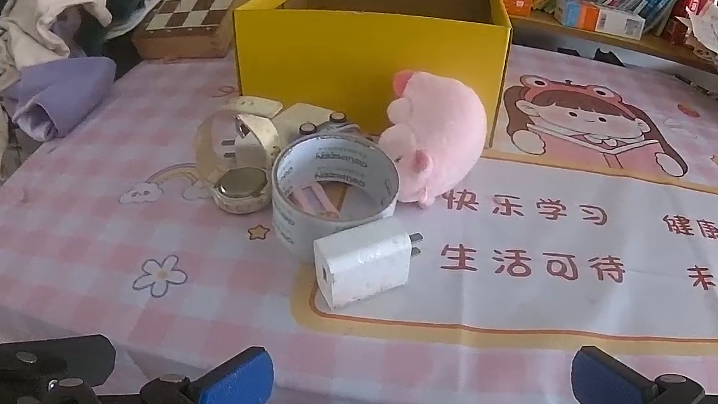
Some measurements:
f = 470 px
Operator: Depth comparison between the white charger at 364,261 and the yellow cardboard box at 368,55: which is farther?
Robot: The yellow cardboard box is farther.
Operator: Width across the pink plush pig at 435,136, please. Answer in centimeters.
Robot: Probably around 7.4 centimetres.
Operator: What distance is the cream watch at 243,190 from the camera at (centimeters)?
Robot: Roughly 32.4 centimetres.
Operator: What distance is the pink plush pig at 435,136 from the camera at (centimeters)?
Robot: I'd estimate 32.1 centimetres.
